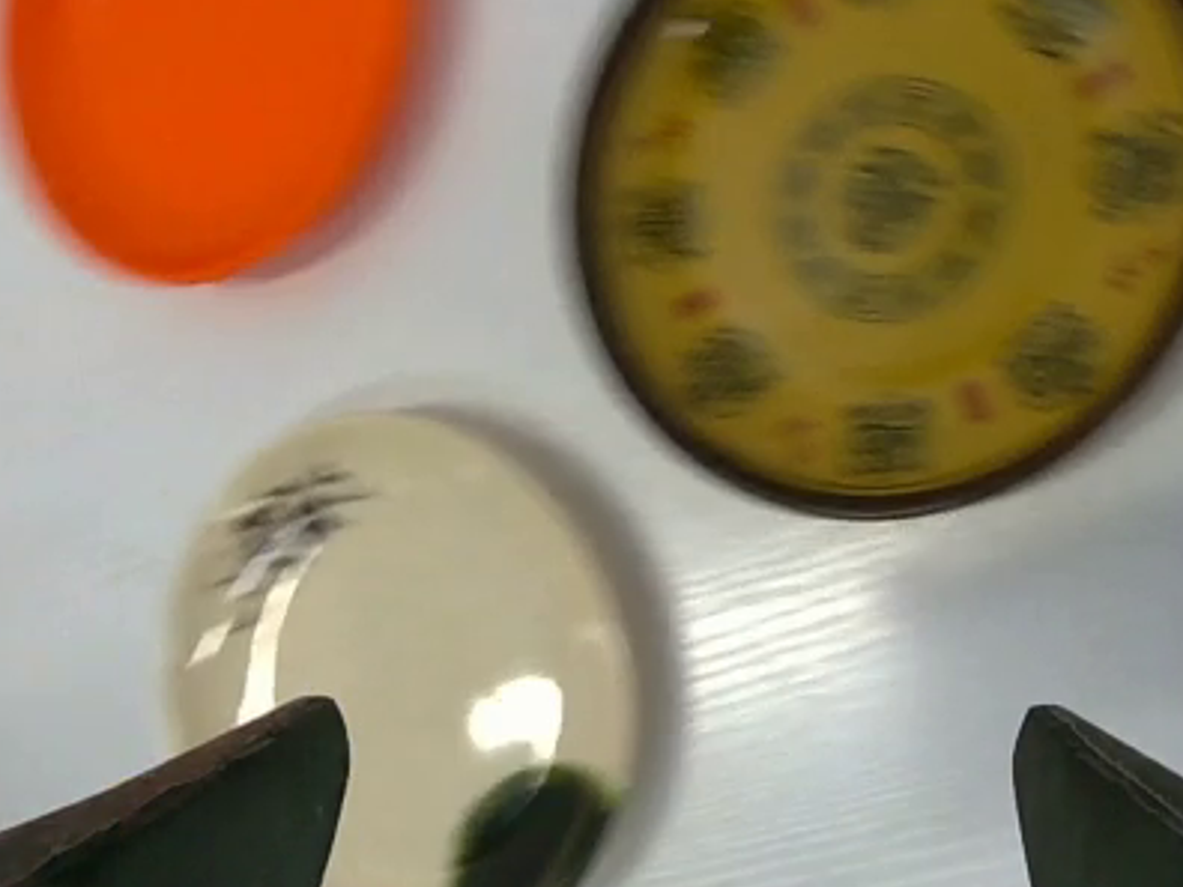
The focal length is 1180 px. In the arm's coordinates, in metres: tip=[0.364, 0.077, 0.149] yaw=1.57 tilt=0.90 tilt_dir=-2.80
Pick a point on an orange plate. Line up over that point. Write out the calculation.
Orange plate: pixel (204, 25)
Where the gripper would land: (929, 643)
Offset right in the image ~ -0.211 m
Offset up in the image ~ 0.174 m
Image right, in the arm's axes = (cos(yaw), sin(yaw)) = (cos(1.57), sin(1.57)) = (0.001, 1.000)
Image up, in the arm's axes = (-sin(yaw), cos(yaw)) = (-1.000, 0.001)
Move = offset right * image right + offset up * image up = -0.211 * (0.001, 1.000) + 0.174 * (-1.000, 0.001) = (-0.174, -0.211) m
Target = tip + move = (0.364, 0.077) + (-0.174, -0.211) = (0.190, -0.134) m
Distance to move = sqrt((-0.174)**2 + (-0.211)**2) = 0.273 m
Lined up before moving (within 0.02 m)? 0.273 >= 0.02, so no
